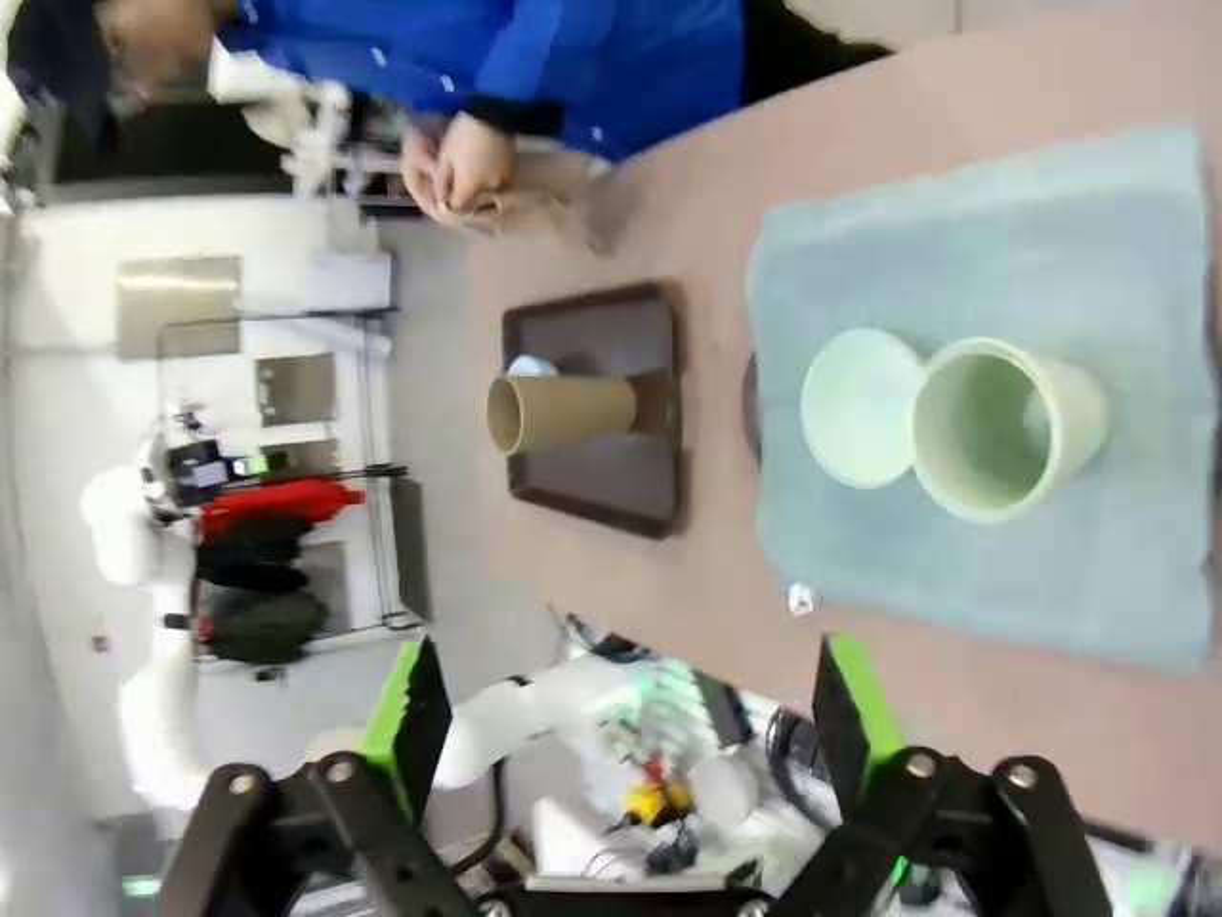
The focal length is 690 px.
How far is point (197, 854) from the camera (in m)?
0.072
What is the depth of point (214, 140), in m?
3.406
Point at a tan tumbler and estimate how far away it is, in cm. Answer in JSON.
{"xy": [537, 411], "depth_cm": 70.9}
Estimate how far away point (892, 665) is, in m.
0.558
